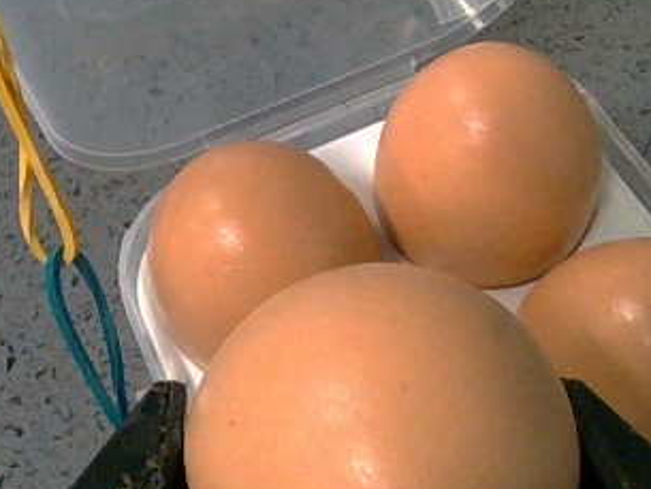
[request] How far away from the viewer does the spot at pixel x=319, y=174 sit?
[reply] 143 millimetres
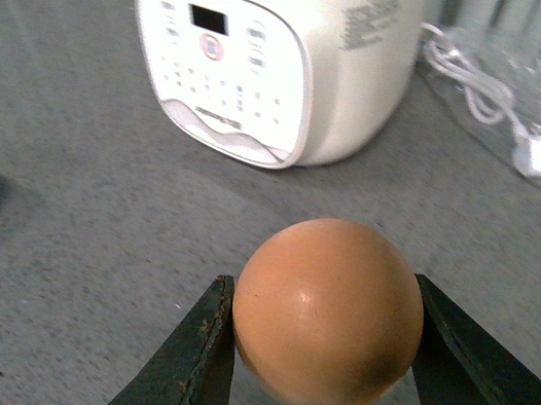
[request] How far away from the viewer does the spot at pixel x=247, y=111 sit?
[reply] 303 millimetres
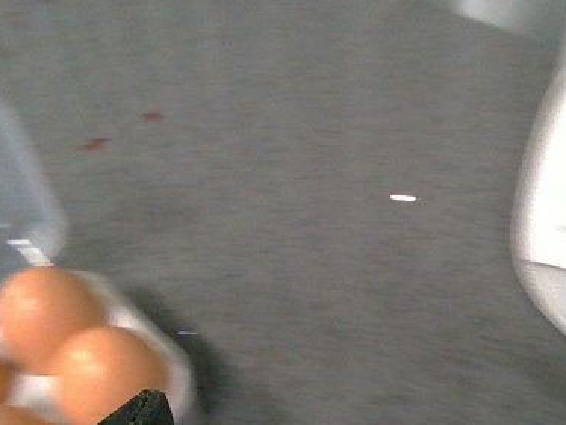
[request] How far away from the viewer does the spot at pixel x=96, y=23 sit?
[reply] 597 millimetres
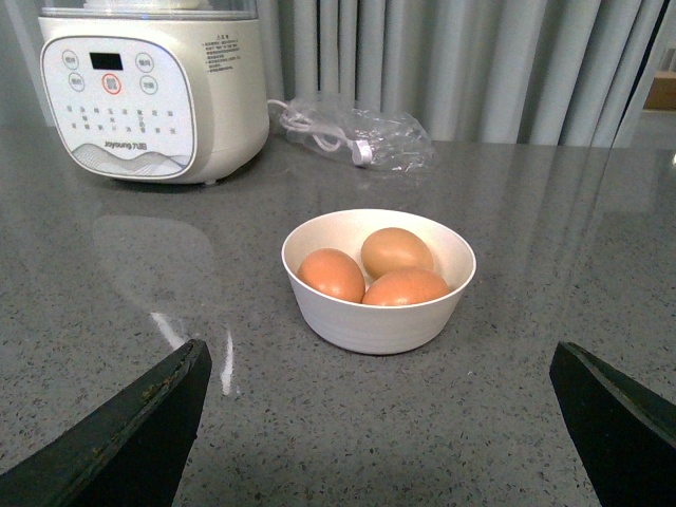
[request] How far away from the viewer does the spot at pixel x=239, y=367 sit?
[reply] 239 millimetres
